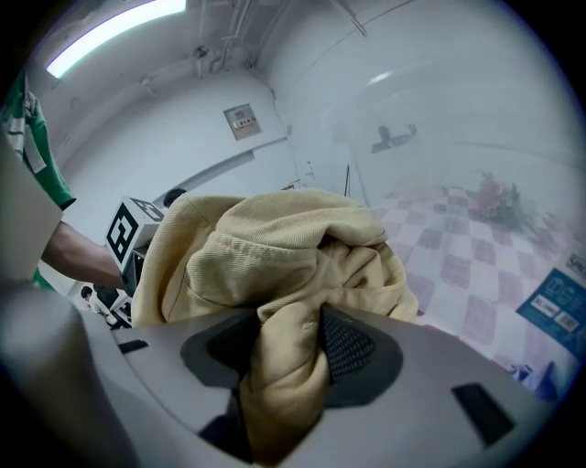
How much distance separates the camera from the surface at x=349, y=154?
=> ~57.1 inches
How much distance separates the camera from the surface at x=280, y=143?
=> ~81.6 inches
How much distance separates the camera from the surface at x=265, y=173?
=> ~85.3 inches
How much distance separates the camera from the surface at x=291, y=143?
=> ~82.1 inches
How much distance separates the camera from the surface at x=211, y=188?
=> ~73.3 inches
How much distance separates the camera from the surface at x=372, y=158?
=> ~50.0 inches
